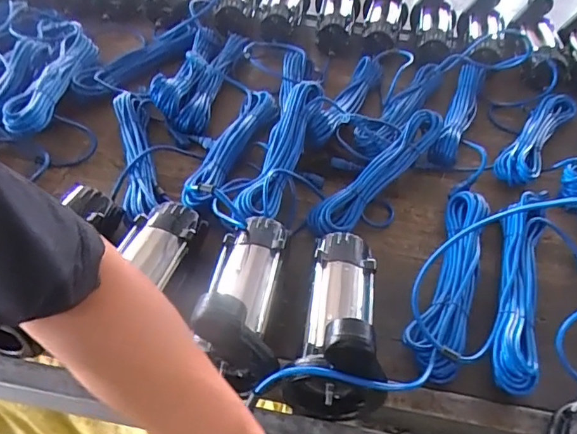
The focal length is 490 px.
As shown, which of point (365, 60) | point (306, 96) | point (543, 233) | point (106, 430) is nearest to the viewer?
point (543, 233)

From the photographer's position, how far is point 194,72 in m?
1.001

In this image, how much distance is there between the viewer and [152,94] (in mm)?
925

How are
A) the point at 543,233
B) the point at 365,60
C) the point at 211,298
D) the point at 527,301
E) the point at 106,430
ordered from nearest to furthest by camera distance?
the point at 211,298 → the point at 527,301 → the point at 543,233 → the point at 365,60 → the point at 106,430

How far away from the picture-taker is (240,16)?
3.983 ft

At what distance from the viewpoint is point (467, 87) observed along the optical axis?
40.91 inches

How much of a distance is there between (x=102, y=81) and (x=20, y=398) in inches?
23.36

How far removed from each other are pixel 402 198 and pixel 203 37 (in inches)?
24.53

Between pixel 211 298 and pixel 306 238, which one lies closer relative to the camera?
pixel 211 298

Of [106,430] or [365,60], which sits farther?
[106,430]

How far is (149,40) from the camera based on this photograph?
1130 mm

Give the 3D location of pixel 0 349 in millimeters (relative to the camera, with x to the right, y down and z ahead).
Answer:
(-358, 165, 632)

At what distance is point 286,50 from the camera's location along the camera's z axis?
1076mm

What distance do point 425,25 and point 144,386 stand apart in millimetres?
1094

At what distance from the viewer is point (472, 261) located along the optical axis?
720 mm

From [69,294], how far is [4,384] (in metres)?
0.342

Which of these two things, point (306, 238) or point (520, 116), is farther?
point (520, 116)

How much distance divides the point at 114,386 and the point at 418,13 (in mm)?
1108

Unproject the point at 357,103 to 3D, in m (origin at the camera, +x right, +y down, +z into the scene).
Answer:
(0.148, -0.242, 1.042)

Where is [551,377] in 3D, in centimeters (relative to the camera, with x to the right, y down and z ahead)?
(39.2, 23.8, 72.5)

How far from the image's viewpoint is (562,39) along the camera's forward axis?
1.200 m

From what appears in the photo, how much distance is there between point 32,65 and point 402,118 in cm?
74.1

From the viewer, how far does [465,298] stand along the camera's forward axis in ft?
2.234
